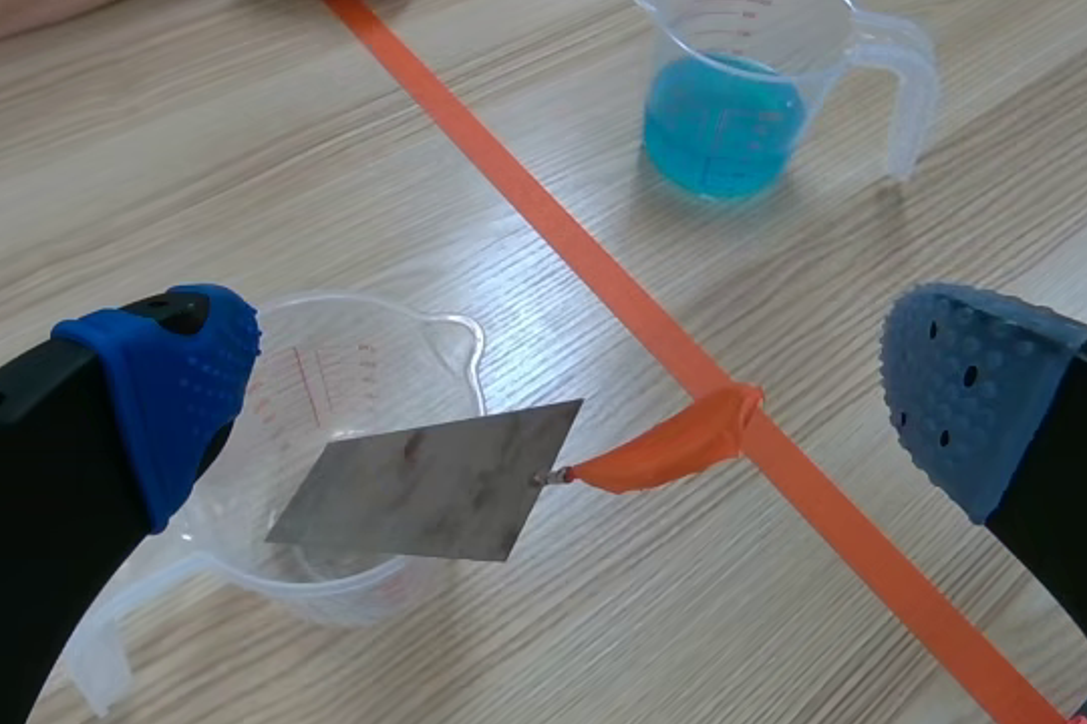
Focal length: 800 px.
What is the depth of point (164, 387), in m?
0.094
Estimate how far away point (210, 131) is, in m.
0.414
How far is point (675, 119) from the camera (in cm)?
36.9
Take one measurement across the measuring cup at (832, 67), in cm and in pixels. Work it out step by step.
Physical size ≈ 12.0 cm
Edge pixels: (652, 80), (935, 61)
Size in the image = sqrt((935 - 652)^2 + (80 - 61)^2) = 284 px
